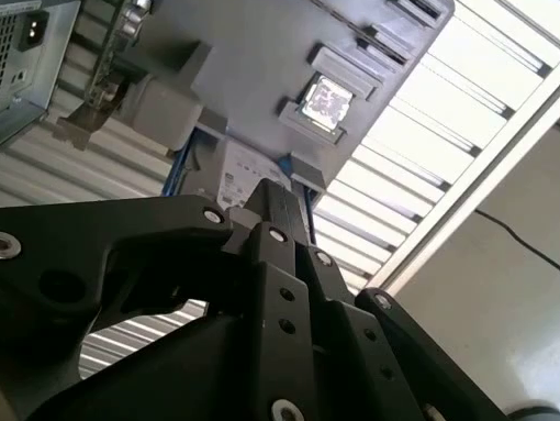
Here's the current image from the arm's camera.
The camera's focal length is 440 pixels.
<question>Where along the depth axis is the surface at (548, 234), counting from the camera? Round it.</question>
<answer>120 cm.</answer>
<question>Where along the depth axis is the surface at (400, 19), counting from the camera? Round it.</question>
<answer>32 cm.</answer>
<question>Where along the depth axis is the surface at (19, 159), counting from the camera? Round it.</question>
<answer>37 cm.</answer>
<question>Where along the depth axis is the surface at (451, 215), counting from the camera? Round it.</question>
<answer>42 cm.</answer>
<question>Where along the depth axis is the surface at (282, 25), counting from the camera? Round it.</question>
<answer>32 cm.</answer>
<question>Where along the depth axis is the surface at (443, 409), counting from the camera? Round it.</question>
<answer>9 cm.</answer>
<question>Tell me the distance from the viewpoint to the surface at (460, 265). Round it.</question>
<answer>141 cm.</answer>
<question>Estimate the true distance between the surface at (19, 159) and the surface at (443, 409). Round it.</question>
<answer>39 cm.</answer>
